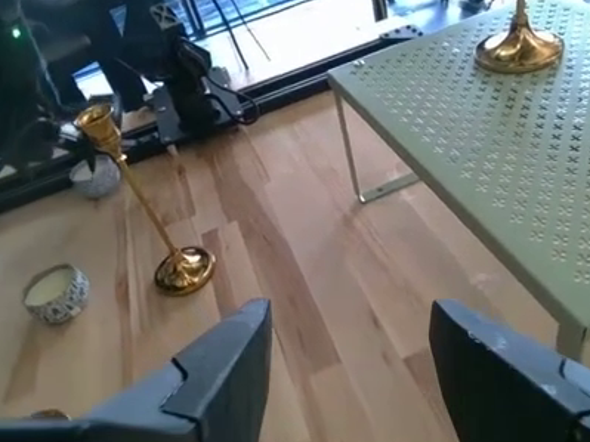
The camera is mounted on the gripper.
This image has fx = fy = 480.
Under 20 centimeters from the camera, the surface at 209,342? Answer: Yes
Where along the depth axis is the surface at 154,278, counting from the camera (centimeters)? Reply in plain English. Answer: The depth of the surface at 154,278 is 51.7 centimeters.
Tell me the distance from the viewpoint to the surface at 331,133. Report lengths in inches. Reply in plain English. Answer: From the viewpoint of this photo, the surface at 331,133 is 25.7 inches away.
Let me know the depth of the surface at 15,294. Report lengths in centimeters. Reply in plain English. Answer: Seen from the camera, the surface at 15,294 lies at a depth of 56.4 centimeters.
